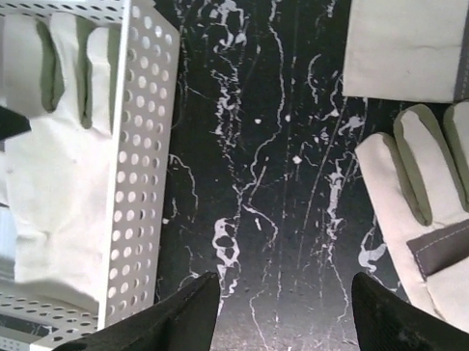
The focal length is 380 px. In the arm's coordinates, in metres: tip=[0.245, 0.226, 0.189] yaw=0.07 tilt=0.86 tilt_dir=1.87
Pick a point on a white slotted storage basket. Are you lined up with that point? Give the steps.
White slotted storage basket: at (15, 311)
Where the gripper would land if it went straight down: (342, 249)
Error right in the image ≈ -0.290 m
Error up in the image ≈ -0.060 m
Image right, in the arm's axes = (cos(yaw), sin(yaw)) = (cos(0.07), sin(0.07)) = (0.998, 0.070)
Image up, in the arm's axes = (-sin(yaw), cos(yaw)) = (-0.070, 0.998)
Move = error right × image right + error up × image up = -0.290 × (0.998, 0.070) + (-0.060) × (-0.070, 0.998) = (-0.285, -0.080) m
New position = tip + move = (0.245, 0.226) + (-0.285, -0.080) = (-0.040, 0.146) m
Distance to move = √((-0.285)² + (-0.080)²) = 0.296 m
Lined up (within 0.02 m)? 0.296 ≥ 0.02, so no
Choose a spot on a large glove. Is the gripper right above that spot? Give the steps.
Large glove: at (61, 67)
Where the gripper would land if it went straight down: (342, 249)
Error right in the image ≈ -0.247 m
Error up in the image ≈ 0.161 m
Image right, in the arm's axes = (cos(yaw), sin(yaw)) = (cos(0.07), sin(0.07)) = (0.998, 0.070)
Image up, in the arm's axes = (-sin(yaw), cos(yaw)) = (-0.070, 0.998)
Move = error right × image right + error up × image up = -0.247 × (0.998, 0.070) + 0.161 × (-0.070, 0.998) = (-0.258, 0.143) m
New position = tip + move = (0.245, 0.226) + (-0.258, 0.143) = (-0.013, 0.369) m
Distance to move = √((-0.258)² + 0.143²) = 0.295 m
Lined up (within 0.02 m)? 0.295 ≥ 0.02, so no
